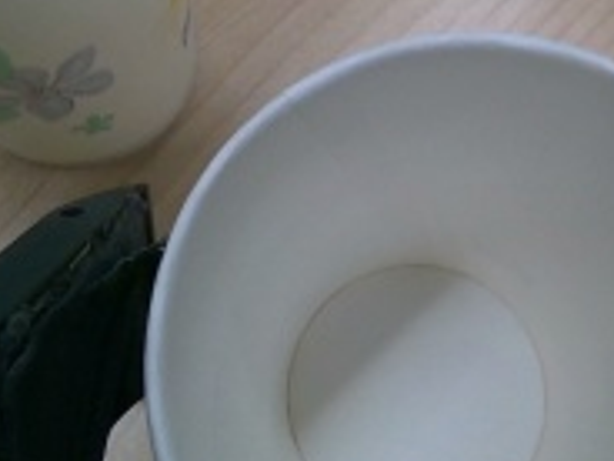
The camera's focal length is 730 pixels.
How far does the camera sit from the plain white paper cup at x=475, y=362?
14.4 centimeters
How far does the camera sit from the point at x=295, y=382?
14.5 centimeters
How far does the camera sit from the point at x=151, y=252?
9.5 centimeters
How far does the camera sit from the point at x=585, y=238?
10.2 centimeters
